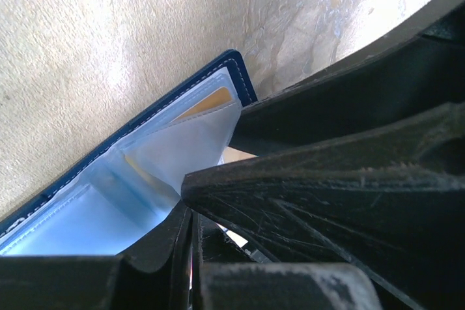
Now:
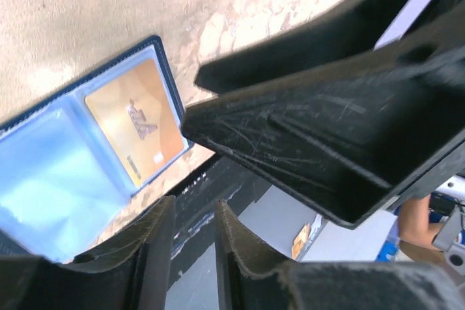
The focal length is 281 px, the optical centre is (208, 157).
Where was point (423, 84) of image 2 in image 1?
moved
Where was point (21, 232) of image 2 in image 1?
out of view
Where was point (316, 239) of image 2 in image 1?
hidden
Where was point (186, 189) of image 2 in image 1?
hidden
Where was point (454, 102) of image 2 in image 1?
out of view
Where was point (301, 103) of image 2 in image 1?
moved
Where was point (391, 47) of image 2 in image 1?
moved
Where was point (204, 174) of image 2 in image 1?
hidden
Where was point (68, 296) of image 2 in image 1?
on the gripper
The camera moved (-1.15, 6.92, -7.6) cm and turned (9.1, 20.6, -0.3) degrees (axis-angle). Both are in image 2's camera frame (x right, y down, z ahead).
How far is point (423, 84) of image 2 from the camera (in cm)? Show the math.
Match in image 1: it moved, so can't triangulate
Depth by eye ~ 8.8 cm
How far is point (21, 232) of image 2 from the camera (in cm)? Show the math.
Match in image 1: out of view, so can't triangulate
Depth by eye ~ 16.6 cm
